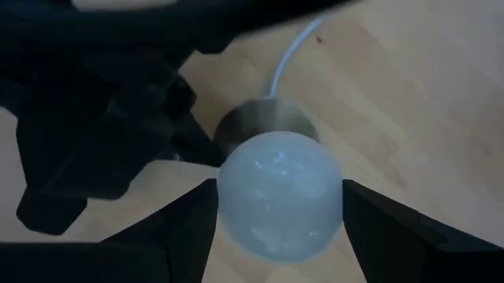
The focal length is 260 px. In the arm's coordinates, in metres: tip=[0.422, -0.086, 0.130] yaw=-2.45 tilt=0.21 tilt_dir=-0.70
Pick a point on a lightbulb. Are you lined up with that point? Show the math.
Lightbulb: pixel (279, 195)
Going straight down, the gripper lands at: (279, 185)
Error right in the image ~ 0.000 m
Error up in the image ~ -0.003 m
Image right, in the arm's axes = (cos(yaw), sin(yaw)) = (cos(-2.45), sin(-2.45)) = (-0.770, -0.638)
Image up, in the arm's axes = (-sin(yaw), cos(yaw)) = (0.638, -0.770)
Move = error right * image right + error up * image up = 0.000 * (-0.770, -0.638) + (-0.003) * (0.638, -0.770) = (-0.002, 0.002) m
Target = tip + move = (0.422, -0.086) + (-0.002, 0.002) = (0.420, -0.084) m
Length of the move = sqrt((-0.002)**2 + 0.002**2) = 0.003 m
Lined up (within 0.02 m)? 0.003 < 0.02, so yes
